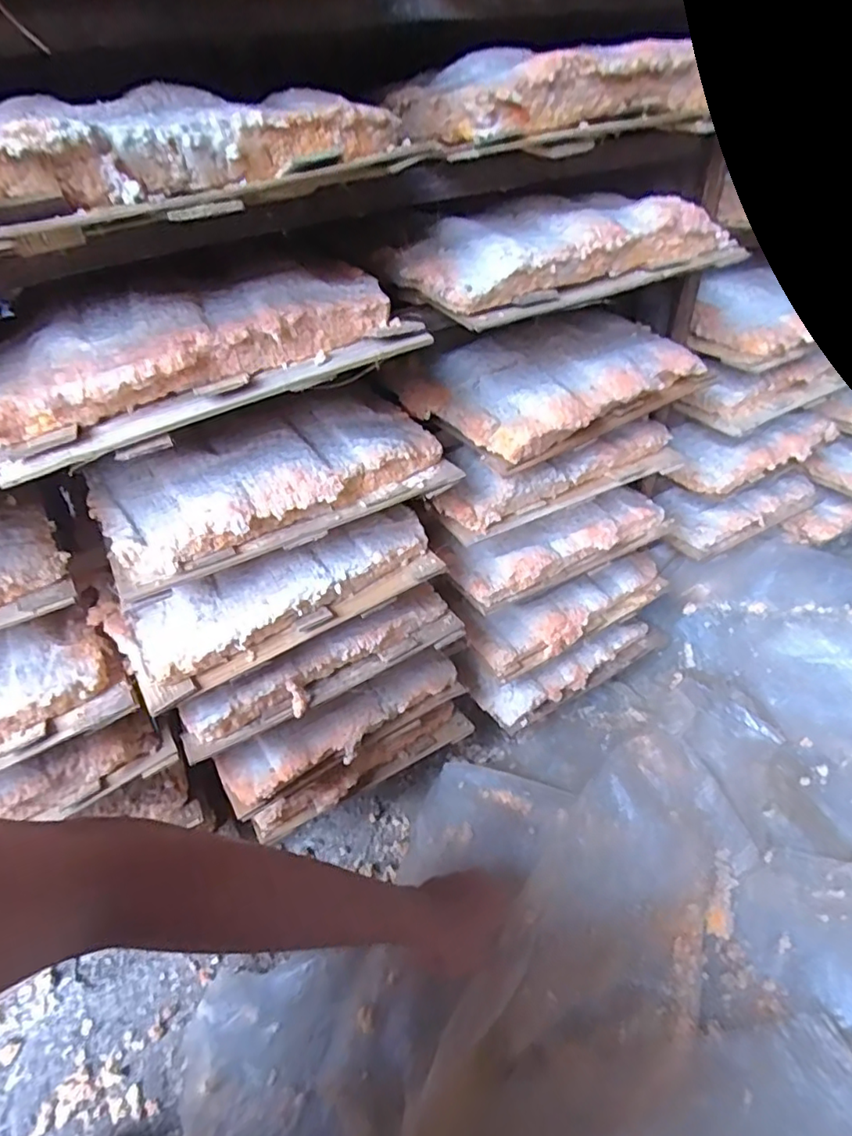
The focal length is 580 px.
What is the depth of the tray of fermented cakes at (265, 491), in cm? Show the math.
Edges: (106, 558), (437, 439)
True size ≈ 23.7 cm
Size in pixels = √((437 − 106)² + (558 − 439)²) = 352 px
Depth = focal length × true size / size in pixels = 580 × 23.7 / 352 = 39.1 cm
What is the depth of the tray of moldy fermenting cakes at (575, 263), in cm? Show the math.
Edges: (399, 289), (700, 206)
True size ≈ 21.0 cm
Size in pixels = √((700 − 399)² + (289 − 206)²) = 312 px
Depth = focal length × true size / size in pixels = 580 × 21.0 / 312 = 39.0 cm
